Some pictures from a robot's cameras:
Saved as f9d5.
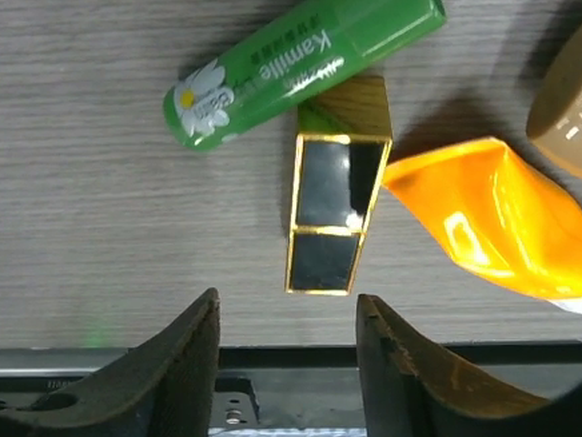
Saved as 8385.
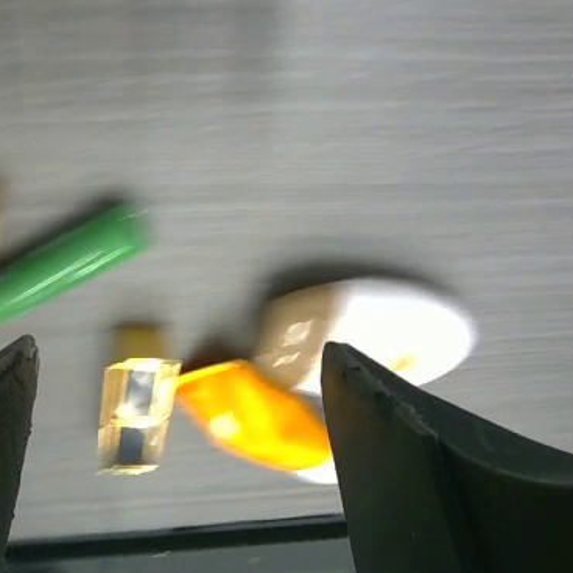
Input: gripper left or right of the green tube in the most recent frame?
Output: right
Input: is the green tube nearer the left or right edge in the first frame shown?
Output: right
